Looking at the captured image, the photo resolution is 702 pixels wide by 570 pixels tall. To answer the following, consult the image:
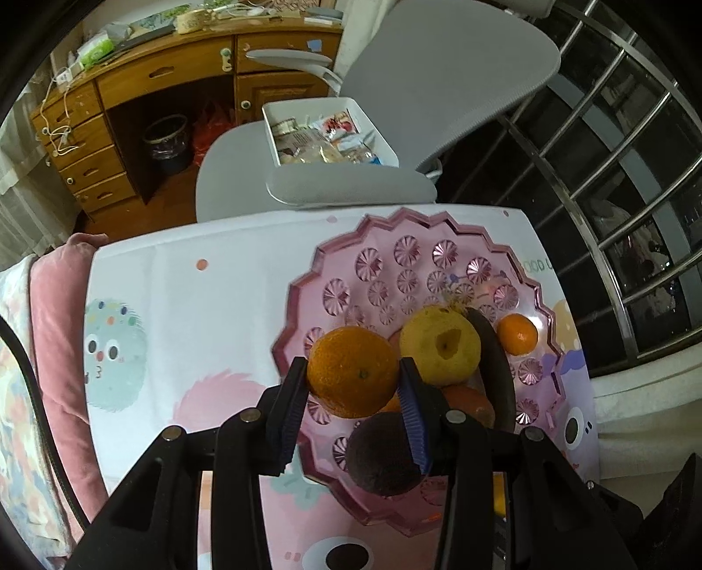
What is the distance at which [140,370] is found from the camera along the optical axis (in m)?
0.191

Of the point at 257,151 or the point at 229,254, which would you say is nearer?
the point at 229,254

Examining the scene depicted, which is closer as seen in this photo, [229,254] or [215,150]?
[229,254]

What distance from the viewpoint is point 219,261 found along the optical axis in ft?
0.816

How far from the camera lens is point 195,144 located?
0.955 m

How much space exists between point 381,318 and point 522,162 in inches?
21.21

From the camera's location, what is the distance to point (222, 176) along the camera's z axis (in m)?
0.528

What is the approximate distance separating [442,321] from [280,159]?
509mm

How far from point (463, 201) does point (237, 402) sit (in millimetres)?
754

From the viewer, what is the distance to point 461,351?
0.655 ft

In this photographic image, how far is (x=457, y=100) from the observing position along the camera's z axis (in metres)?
0.332

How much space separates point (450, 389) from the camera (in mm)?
197

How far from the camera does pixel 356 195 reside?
0.292m

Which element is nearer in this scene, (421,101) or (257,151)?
(421,101)

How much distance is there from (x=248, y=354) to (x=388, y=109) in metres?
0.542

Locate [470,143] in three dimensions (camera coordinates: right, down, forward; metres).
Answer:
(0.332, -0.425, 0.601)

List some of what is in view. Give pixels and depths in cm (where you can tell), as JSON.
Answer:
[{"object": "orange", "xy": [351, 371], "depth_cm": 10.1}, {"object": "grey chair", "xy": [417, 88], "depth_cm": 39.1}, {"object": "pink glass fruit plate", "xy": [413, 263]}, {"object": "pink cushion", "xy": [57, 316]}, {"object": "yellow apple", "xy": [439, 344], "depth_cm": 20.2}]

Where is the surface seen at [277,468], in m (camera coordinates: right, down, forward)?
(-0.021, 0.050, 0.065)
